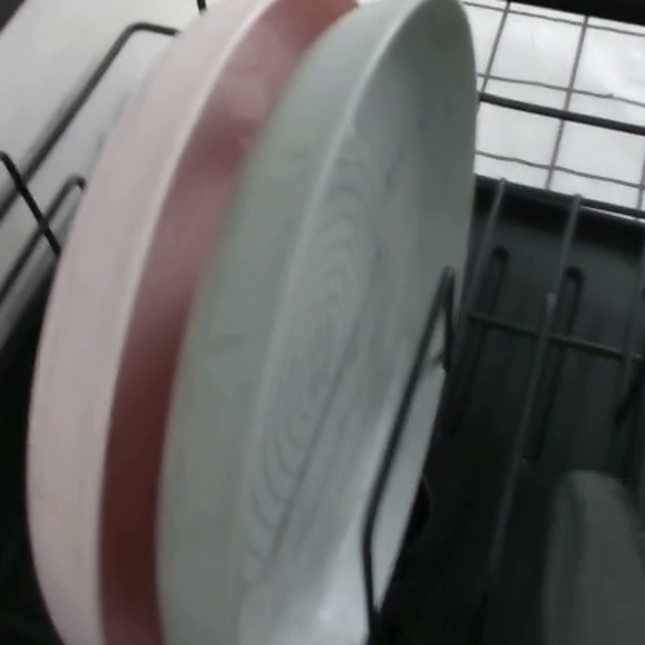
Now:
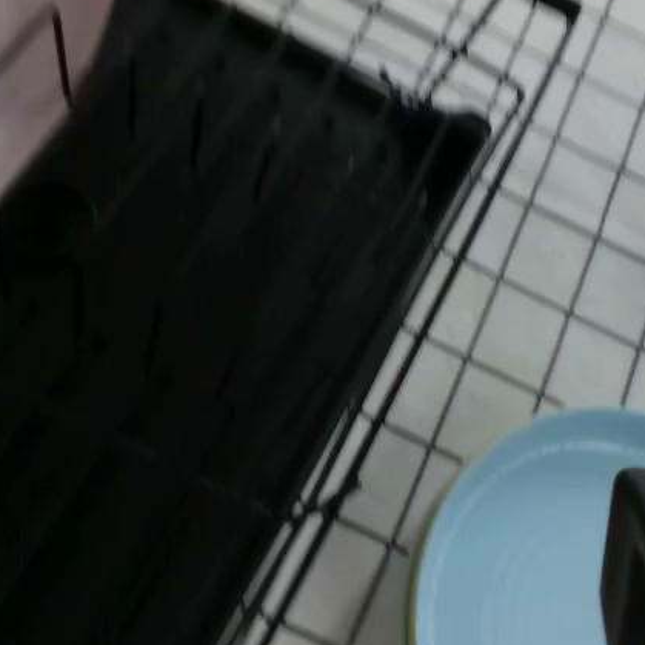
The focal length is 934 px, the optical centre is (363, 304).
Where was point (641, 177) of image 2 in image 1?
out of view
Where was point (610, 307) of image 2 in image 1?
out of view
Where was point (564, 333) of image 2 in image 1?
out of view
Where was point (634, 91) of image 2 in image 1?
out of view
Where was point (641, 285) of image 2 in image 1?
out of view
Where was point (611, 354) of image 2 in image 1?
out of view
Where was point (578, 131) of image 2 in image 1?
out of view
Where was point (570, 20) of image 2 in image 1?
out of view
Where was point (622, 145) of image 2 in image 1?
out of view
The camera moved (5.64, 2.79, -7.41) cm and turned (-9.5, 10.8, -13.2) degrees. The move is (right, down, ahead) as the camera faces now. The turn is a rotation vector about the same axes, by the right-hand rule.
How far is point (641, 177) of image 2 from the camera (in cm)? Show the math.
Same point in image 1: out of view, so can't triangulate
Depth ≈ 50.3 cm
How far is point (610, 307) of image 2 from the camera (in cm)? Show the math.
Same point in image 1: out of view, so can't triangulate
Depth ≈ 46.5 cm
